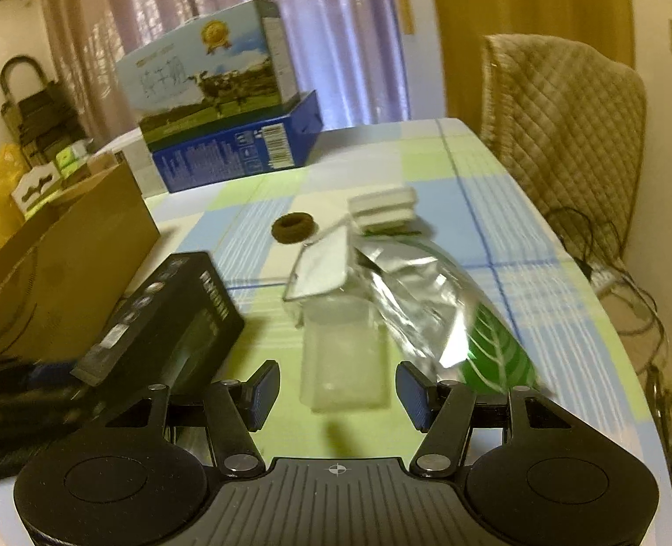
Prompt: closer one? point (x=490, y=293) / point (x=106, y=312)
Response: point (x=490, y=293)

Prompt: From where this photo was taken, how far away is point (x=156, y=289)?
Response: about 19.9cm

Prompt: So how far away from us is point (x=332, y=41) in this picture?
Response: about 115.9cm

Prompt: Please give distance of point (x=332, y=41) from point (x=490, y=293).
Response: about 136.9cm

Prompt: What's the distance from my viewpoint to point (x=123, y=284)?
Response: about 35.6cm

